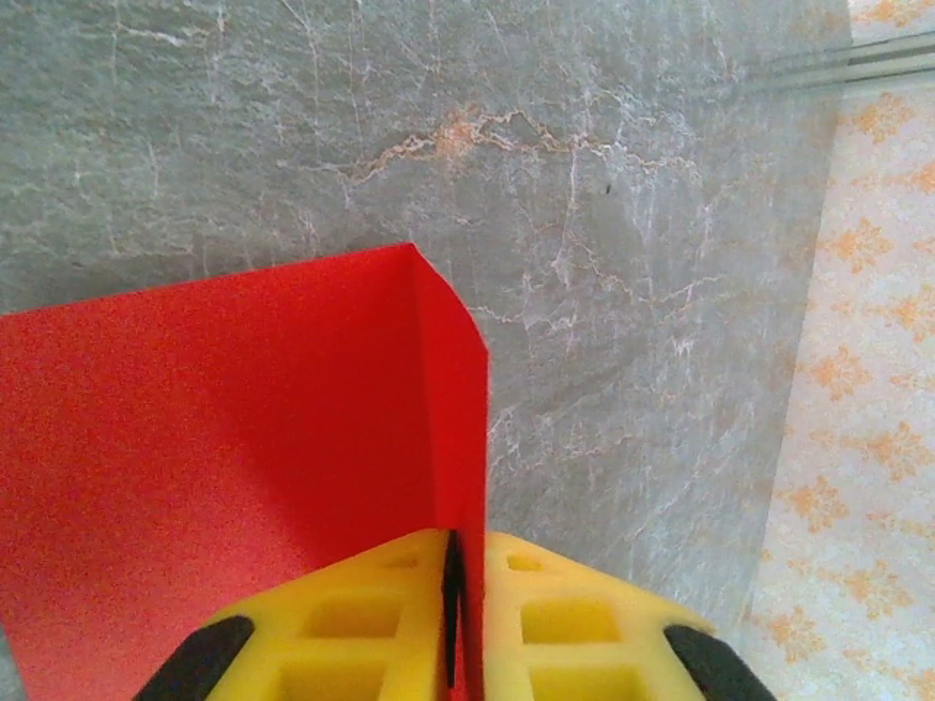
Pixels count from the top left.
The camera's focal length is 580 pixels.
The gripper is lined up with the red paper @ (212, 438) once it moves five centimetres left and one centimetre up.
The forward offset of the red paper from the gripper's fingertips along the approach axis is two centimetres.
